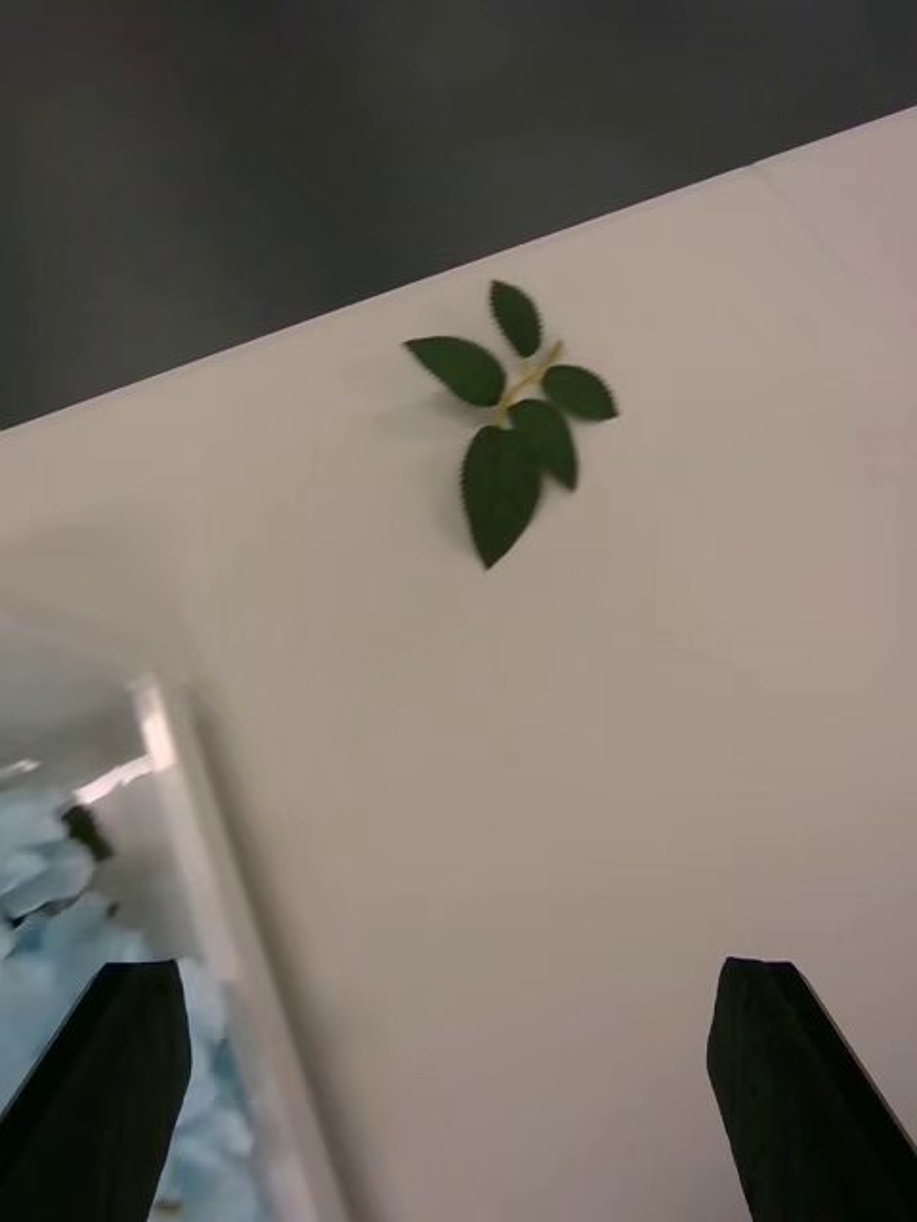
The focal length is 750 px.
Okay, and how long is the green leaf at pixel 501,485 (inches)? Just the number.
2.7
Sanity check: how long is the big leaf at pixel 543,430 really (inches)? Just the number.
2.0
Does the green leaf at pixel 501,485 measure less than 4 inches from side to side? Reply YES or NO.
YES
